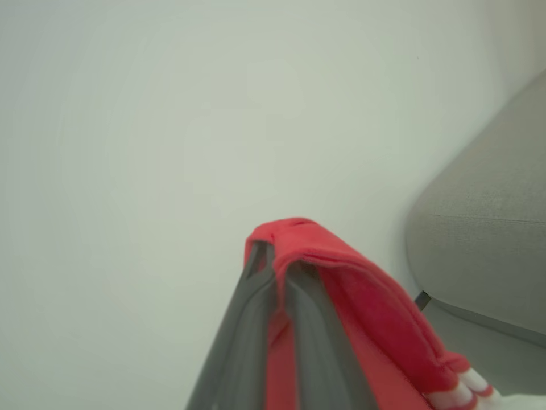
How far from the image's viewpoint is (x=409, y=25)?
0.616 meters

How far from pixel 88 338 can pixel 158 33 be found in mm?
439

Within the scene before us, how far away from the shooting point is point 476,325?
624mm

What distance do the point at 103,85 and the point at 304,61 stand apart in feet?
1.086

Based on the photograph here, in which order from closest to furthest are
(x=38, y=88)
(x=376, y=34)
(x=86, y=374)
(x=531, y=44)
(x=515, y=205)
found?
(x=38, y=88)
(x=86, y=374)
(x=515, y=205)
(x=376, y=34)
(x=531, y=44)

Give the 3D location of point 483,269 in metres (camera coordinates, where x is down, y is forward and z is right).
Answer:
(0.115, 0.476, 0.377)

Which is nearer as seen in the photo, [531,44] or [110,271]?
[110,271]

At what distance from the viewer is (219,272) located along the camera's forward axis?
46.3 cm

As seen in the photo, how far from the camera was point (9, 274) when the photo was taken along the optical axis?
0.340m

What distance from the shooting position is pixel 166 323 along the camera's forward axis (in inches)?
16.95

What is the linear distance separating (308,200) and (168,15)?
0.374 m

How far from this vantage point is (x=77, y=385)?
0.381m

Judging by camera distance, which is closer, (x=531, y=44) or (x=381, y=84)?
(x=381, y=84)

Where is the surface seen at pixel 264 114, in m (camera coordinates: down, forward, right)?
(-0.155, 0.475, -0.015)

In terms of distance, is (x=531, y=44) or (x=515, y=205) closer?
(x=515, y=205)

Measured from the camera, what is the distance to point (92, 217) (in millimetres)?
377

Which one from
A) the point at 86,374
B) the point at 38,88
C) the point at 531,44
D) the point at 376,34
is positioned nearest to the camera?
the point at 38,88

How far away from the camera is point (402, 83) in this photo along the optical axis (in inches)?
24.56

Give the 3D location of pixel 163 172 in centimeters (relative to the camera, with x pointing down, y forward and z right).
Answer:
(-4.7, 41.2, -16.0)

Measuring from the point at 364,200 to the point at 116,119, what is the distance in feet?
1.577

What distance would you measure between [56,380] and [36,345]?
0.056m

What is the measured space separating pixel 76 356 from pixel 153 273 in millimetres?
144

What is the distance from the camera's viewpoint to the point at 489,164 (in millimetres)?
528
